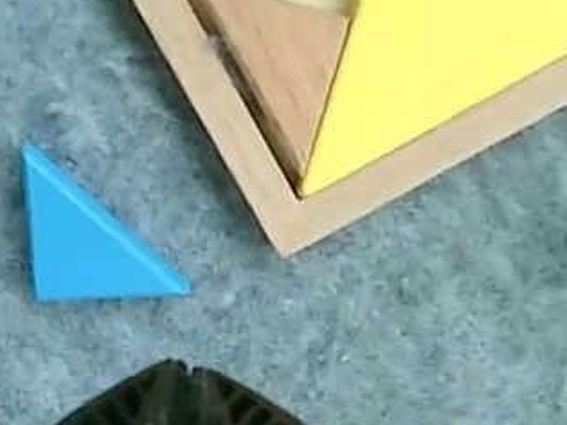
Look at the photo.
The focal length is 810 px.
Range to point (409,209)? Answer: 18.7 cm
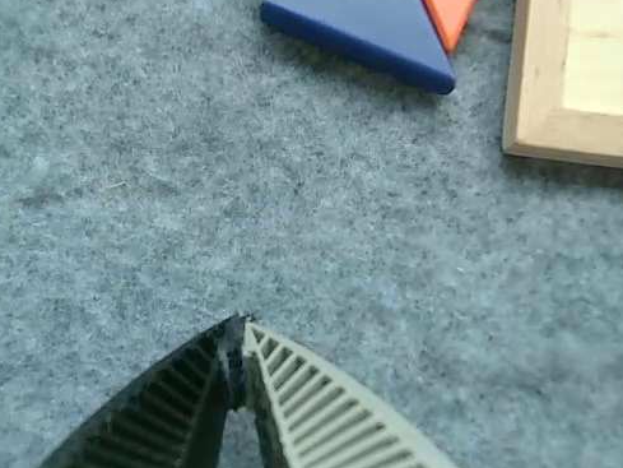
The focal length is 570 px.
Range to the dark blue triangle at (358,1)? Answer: 13.7 cm
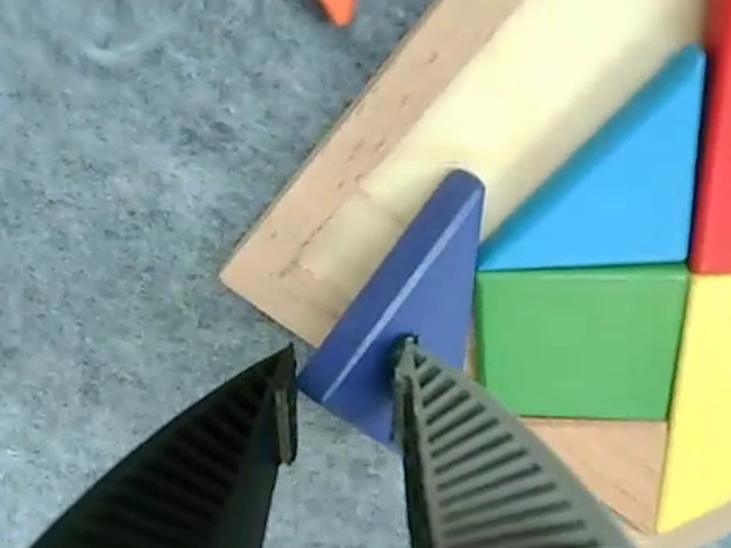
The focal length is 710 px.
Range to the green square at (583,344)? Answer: 13.5 cm
